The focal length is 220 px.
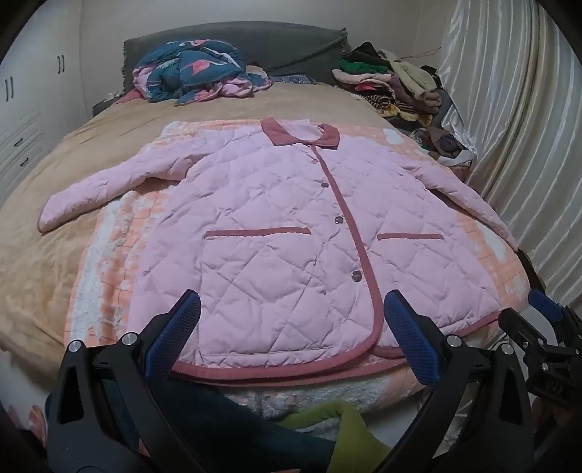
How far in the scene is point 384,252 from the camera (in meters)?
0.309

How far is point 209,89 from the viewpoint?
40.43 inches

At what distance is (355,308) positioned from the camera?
250 mm

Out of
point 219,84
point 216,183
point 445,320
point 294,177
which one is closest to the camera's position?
point 445,320

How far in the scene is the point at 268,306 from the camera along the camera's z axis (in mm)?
236

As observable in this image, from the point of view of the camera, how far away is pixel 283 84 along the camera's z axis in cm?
150.2

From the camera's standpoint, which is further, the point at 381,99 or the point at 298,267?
the point at 381,99

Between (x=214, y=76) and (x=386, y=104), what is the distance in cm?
132.4

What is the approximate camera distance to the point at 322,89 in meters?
1.519

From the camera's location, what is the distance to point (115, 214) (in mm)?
324

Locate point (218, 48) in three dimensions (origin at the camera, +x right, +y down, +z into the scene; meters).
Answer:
(-0.502, -1.268, 1.106)

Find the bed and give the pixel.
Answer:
[54, 233]

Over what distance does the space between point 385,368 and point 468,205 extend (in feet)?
1.550

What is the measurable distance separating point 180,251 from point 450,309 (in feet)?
1.253

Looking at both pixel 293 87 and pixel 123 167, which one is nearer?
pixel 123 167

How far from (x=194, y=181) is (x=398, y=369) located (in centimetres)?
46.1

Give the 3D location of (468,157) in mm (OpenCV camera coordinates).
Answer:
(1349, -560, 1237)

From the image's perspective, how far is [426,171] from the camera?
0.487m
